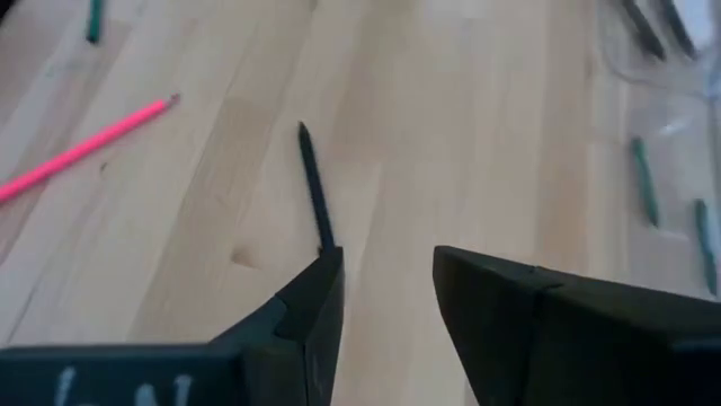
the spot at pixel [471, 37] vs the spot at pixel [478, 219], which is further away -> the spot at pixel [471, 37]
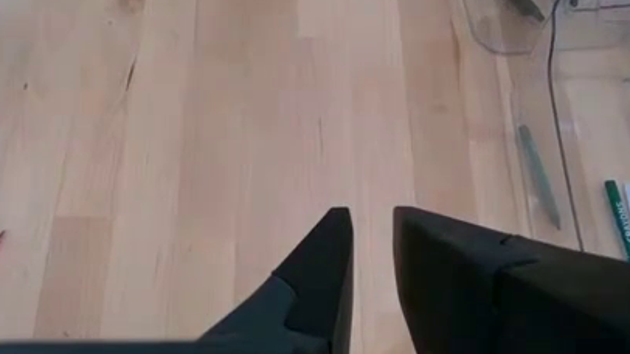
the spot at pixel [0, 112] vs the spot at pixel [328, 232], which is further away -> the spot at pixel [0, 112]
